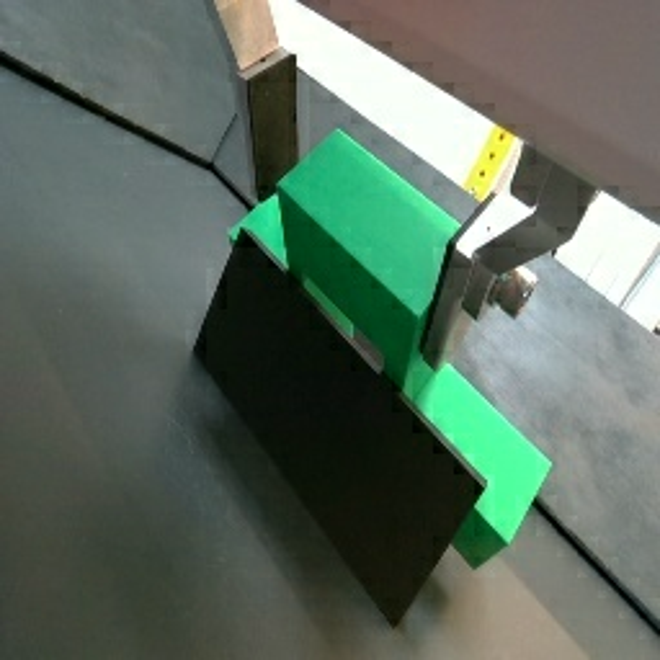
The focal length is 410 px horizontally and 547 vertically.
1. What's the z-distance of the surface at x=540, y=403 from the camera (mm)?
355 mm.
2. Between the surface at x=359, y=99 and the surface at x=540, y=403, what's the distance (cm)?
46 cm.
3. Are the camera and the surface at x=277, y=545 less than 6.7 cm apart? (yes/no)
No.
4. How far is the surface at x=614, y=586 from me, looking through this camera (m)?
0.30 m.
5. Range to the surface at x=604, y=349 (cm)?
38 cm.
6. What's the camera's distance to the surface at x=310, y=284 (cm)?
16 cm.
